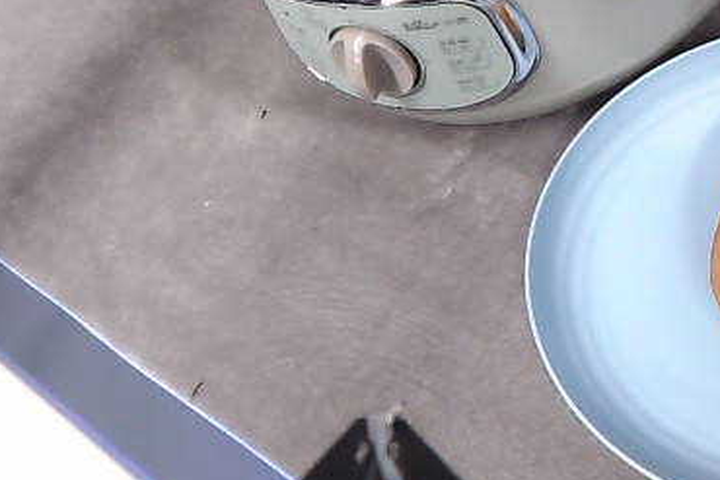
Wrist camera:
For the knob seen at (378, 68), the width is 3.8 cm.
